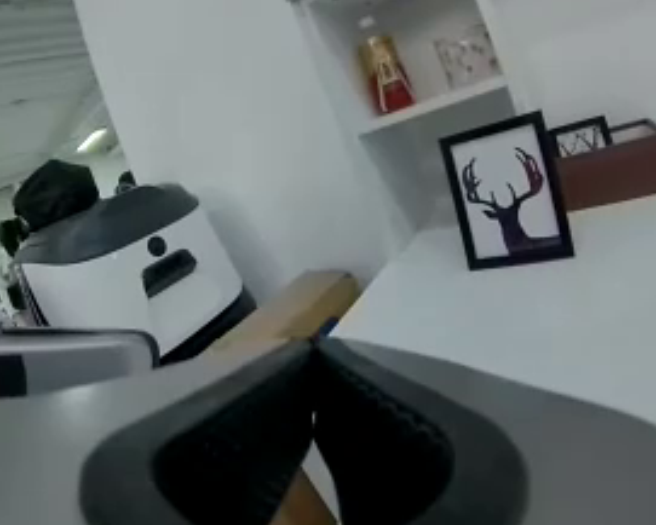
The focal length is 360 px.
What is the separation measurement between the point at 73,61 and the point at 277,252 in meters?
2.913

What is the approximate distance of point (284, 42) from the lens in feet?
2.613

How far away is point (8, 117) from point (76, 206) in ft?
10.291

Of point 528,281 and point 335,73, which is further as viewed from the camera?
point 335,73

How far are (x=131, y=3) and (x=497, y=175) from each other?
1.411 metres

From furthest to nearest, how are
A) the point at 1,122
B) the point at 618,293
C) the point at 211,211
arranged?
1. the point at 1,122
2. the point at 211,211
3. the point at 618,293

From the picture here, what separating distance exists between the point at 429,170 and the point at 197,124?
0.800 metres

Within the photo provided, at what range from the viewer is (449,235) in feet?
2.190

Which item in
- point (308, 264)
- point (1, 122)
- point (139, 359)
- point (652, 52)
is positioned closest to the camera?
point (139, 359)

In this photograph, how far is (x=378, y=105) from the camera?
0.634 metres

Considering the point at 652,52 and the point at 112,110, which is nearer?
the point at 652,52

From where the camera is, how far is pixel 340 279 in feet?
3.086

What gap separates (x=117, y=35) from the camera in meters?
1.177

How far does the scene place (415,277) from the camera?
1.963 feet

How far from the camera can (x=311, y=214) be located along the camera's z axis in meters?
1.024

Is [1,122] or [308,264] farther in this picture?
[1,122]

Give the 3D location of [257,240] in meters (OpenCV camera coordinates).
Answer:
(-0.234, -0.069, 1.221)

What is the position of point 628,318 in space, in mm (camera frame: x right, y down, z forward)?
(301, 72, 322)

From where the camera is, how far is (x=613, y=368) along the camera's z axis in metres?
0.289

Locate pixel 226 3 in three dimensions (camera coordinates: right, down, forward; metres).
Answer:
(-0.291, -0.708, 0.828)

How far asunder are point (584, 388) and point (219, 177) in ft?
3.767

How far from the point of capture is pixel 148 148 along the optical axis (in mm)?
1375

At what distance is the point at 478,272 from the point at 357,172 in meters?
0.261
